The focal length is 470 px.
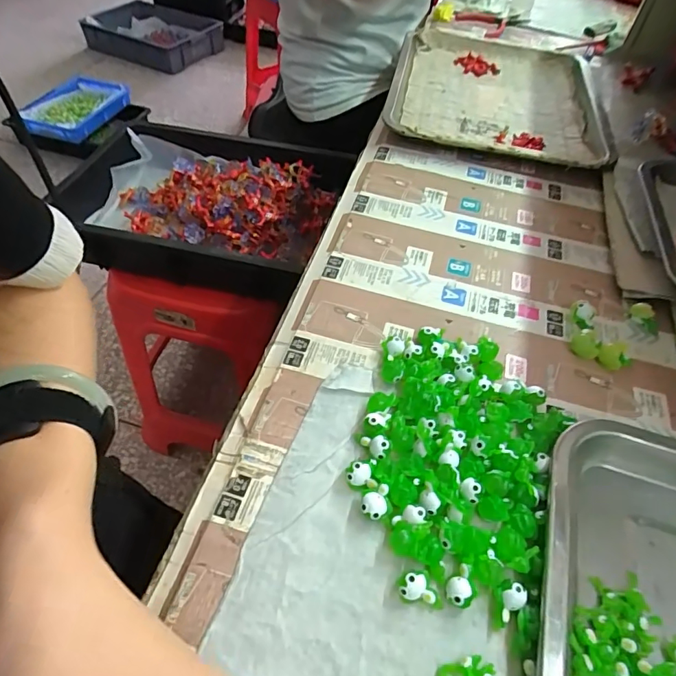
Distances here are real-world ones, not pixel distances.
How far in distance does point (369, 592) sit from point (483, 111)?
0.56m

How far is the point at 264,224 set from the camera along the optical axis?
767mm

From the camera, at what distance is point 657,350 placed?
1.241ft

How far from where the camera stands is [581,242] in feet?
1.49

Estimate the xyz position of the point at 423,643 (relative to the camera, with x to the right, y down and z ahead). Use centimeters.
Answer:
(4.4, 15.7, 24.3)

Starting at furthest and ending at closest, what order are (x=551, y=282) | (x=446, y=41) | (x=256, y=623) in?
(x=446, y=41), (x=551, y=282), (x=256, y=623)

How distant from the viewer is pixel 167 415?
0.98m

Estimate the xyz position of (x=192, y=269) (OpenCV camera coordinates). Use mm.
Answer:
(-219, -103, 712)

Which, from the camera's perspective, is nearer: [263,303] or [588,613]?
[588,613]

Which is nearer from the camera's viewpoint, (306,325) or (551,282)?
(306,325)

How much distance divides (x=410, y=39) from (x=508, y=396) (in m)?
0.61

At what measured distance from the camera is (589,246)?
0.45 m

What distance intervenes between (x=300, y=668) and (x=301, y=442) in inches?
4.72

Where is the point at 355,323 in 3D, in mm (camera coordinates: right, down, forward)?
(14, -11, 373)

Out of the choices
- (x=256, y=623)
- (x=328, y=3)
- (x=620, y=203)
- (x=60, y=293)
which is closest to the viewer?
(x=256, y=623)

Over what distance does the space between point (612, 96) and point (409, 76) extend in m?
0.27

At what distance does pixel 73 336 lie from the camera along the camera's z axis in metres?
0.28

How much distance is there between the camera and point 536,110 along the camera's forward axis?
60.2 centimetres

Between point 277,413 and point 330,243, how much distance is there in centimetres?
18.2

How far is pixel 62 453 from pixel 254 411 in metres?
0.14

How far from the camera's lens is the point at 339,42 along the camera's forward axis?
3.009 feet

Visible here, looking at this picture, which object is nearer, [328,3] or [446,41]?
[446,41]

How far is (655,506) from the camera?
0.29 m
